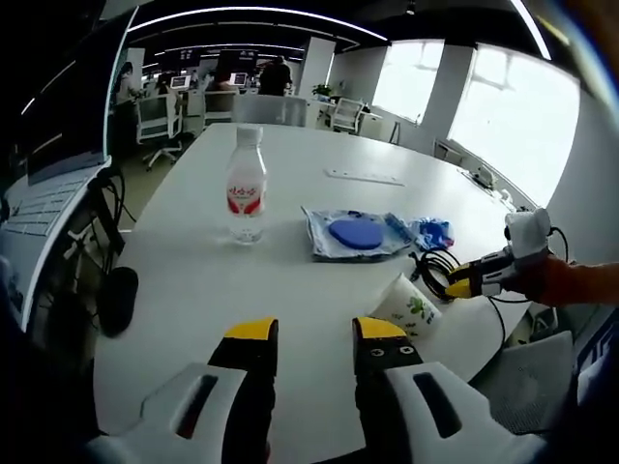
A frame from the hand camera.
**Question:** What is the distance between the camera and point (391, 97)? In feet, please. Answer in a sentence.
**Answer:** In camera coordinates, point (391, 97) has a depth of 11.1 feet.

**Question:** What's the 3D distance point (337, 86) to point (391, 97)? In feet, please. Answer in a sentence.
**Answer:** The actual distance between point (337, 86) and point (391, 97) is close to 8.2 feet.

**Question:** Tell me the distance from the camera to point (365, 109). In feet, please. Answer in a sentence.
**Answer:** The scene depth at point (365, 109) is 10.0 feet.

